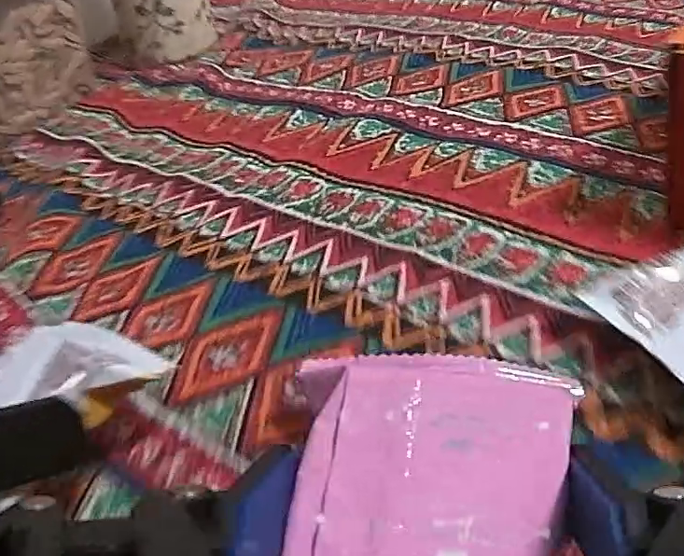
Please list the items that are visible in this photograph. A pink packet, a gripper, a colourful patterned cloth, two partly visible whitish packets, and some cream and brownish objects at the edges are visible.
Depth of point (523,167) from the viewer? roughly 0.284 m
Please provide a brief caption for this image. Pink packet above a colourful patterned cloth
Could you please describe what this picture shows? The picture shows a pink packet between the blue-padded jaws of a gripper, with a brightly patterned cloth of zigzags and diamonds behind it and a few other objects around the edges.
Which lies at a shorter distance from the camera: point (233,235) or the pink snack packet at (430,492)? the pink snack packet at (430,492)
